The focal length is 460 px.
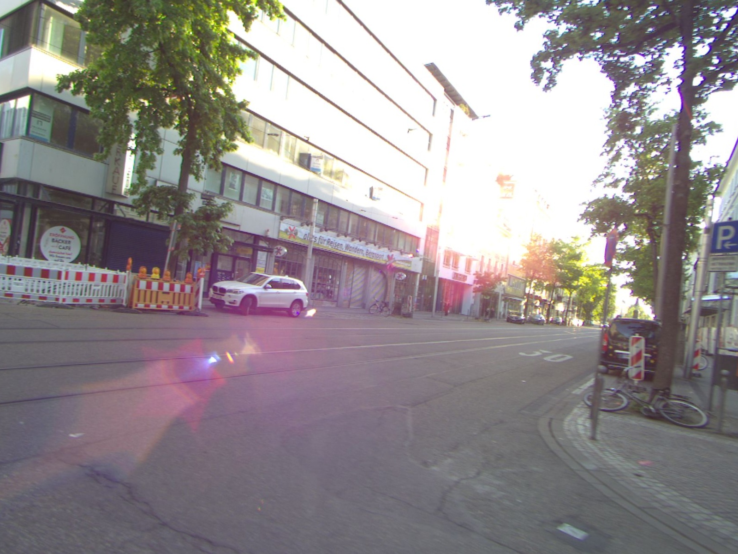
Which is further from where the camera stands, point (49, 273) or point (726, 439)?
point (49, 273)

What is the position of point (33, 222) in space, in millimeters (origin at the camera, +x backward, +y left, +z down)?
(-16132, 12163, -1915)

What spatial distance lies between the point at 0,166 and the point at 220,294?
8.84 metres

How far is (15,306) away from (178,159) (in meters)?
10.4

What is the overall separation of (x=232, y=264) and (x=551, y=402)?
19228 mm

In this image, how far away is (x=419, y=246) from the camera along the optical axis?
138 feet

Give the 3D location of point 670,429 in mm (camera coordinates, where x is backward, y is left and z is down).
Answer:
(-7132, -4655, 2267)

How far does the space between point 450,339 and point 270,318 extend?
297 inches

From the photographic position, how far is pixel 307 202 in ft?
99.9

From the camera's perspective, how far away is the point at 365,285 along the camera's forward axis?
36.0m

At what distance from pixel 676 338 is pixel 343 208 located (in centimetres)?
2491

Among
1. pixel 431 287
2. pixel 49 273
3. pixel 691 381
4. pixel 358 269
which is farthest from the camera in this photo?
pixel 431 287

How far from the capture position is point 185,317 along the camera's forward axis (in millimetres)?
14483

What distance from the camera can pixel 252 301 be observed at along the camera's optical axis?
18.5m

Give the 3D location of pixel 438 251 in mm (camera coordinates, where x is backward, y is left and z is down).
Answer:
(-46291, -7002, -2436)

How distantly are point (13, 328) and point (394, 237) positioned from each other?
107 feet

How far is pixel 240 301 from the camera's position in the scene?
17900mm

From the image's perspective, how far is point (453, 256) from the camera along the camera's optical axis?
49.1 metres

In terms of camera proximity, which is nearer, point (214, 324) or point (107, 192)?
point (214, 324)

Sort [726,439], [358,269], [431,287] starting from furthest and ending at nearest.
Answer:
1. [431,287]
2. [358,269]
3. [726,439]

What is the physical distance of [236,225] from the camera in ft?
77.5

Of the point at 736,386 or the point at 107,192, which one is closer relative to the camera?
the point at 736,386

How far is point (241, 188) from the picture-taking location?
78.5 feet
